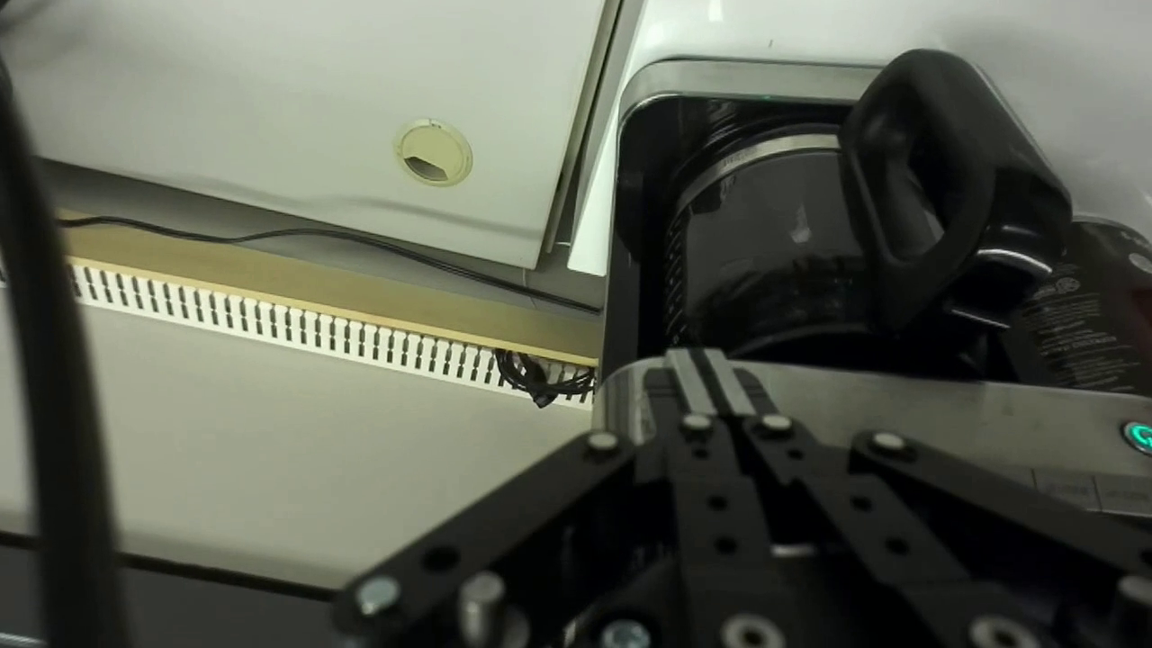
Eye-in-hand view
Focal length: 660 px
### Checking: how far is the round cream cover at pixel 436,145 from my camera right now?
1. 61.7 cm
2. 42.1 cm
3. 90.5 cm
1. 61.7 cm

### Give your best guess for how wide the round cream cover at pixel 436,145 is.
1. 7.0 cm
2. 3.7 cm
1. 7.0 cm

